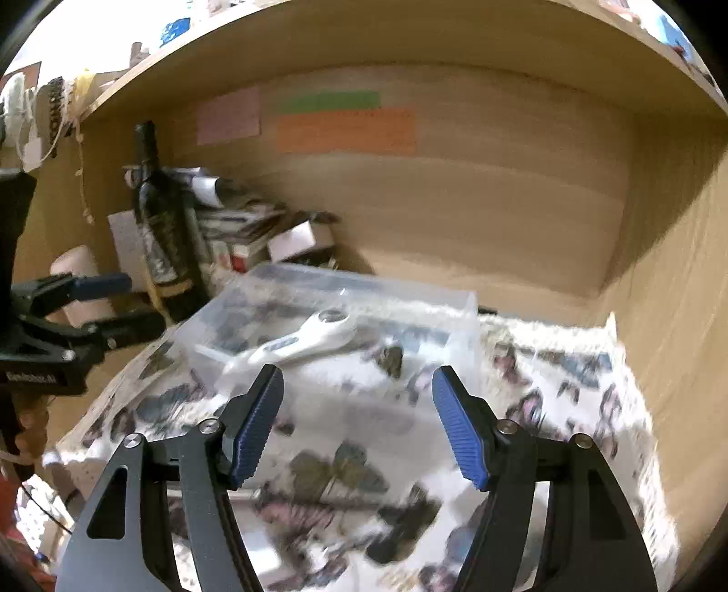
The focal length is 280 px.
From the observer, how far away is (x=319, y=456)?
0.203 m

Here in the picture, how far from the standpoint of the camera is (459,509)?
158 millimetres

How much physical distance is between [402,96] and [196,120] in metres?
0.370

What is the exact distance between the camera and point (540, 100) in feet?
0.736

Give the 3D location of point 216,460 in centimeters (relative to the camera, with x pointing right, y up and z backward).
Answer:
(-3.8, -4.2, -6.0)

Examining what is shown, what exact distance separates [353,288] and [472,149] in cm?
23.5

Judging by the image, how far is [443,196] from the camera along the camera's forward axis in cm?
34.4

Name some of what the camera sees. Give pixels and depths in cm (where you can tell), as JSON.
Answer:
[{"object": "dark bottle", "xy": [159, 218], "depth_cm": 27.8}, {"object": "butterfly-print cloth", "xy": [568, 410], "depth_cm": 21.7}, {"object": "clear box", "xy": [455, 305]}, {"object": "white thermometer", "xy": [309, 340], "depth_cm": 28.7}]

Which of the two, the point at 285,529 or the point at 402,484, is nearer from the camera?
the point at 285,529

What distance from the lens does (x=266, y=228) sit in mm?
369

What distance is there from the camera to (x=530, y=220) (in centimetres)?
31.6

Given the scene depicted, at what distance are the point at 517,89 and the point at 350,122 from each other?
0.749 ft

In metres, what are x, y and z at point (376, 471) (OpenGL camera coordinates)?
(0.015, -0.133, -0.191)

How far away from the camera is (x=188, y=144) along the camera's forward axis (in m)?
0.405

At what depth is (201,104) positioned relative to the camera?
354 millimetres

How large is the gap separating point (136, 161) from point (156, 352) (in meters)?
0.339

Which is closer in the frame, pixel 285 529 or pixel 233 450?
pixel 233 450
